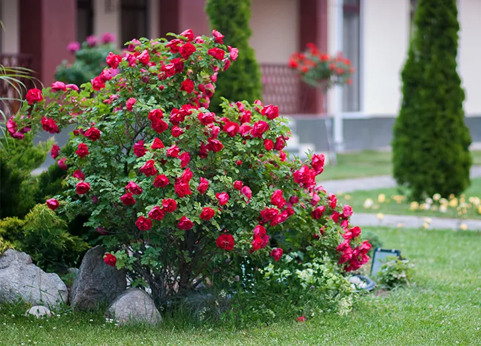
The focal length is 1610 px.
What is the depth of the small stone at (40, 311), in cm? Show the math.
Endpoints: (25, 312), (51, 312)
Actual size ≈ 15.4 cm
Size in pixels = 51 − 25 = 26 px
Depth = focal length × actual size / size in pixels = 1610 × 15.4 / 26 = 953.6 cm
